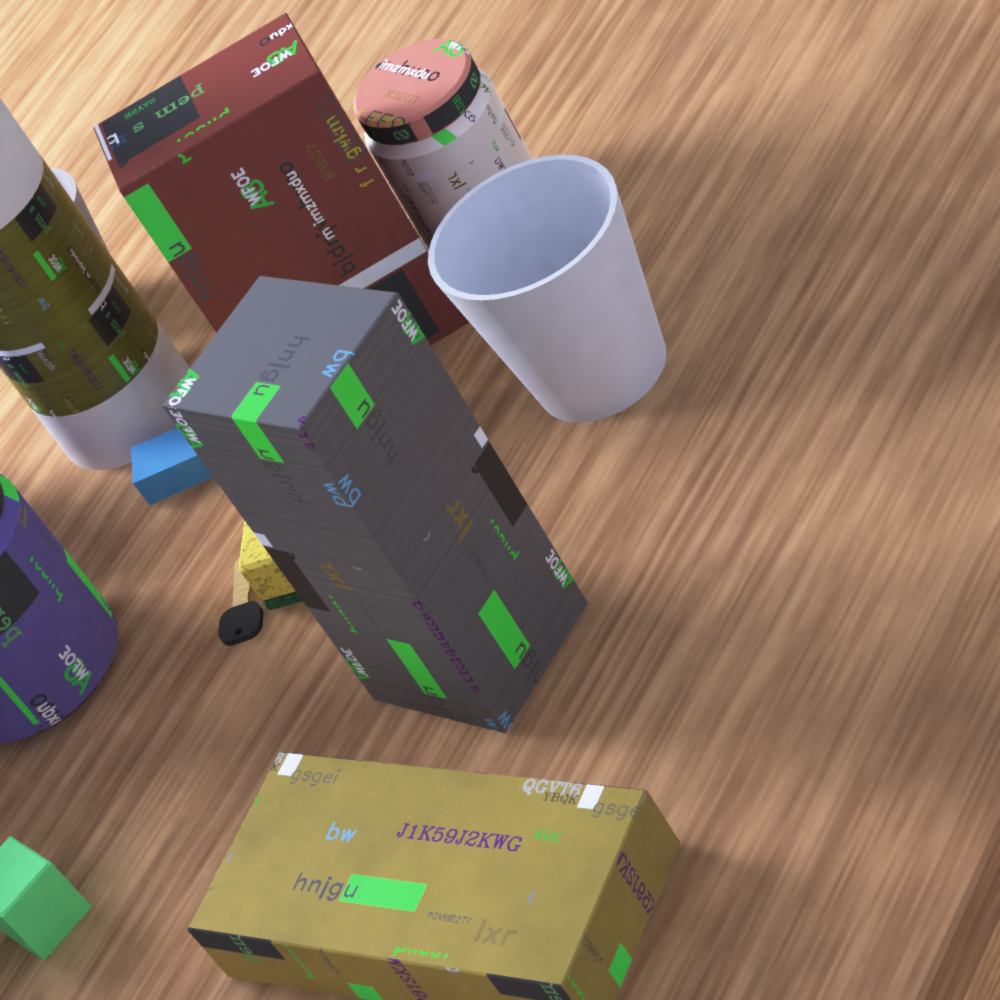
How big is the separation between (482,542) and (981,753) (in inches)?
8.42

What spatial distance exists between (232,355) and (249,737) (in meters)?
0.21

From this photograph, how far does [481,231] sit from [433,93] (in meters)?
0.09

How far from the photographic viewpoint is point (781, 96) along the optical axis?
4.251 ft

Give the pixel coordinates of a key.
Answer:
[240, 614]

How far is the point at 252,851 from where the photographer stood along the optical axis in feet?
3.44

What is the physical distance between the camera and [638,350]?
3.852 ft

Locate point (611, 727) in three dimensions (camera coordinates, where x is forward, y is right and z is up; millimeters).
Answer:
(1064, 45, -91)

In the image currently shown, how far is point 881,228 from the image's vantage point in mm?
1199

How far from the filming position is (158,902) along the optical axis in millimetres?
1104

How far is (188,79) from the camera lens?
121.6 cm

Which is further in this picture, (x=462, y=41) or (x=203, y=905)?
(x=462, y=41)

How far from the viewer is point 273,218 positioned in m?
1.21

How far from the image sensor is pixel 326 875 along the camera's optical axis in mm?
1024

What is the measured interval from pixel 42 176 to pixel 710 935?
0.50m

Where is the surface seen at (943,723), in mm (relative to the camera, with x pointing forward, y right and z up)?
(995, 166, -84)

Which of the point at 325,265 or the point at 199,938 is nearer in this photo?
the point at 199,938
